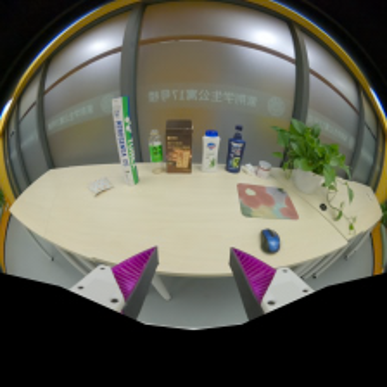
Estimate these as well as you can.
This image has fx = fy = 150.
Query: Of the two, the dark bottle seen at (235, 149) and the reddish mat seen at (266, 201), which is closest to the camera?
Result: the reddish mat
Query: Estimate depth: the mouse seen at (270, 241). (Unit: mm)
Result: 379 mm
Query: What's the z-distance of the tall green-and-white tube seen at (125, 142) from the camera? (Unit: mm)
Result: 515 mm
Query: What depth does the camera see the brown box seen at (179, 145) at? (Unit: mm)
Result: 639 mm
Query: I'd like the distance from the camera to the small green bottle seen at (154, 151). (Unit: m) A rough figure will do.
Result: 0.65 m
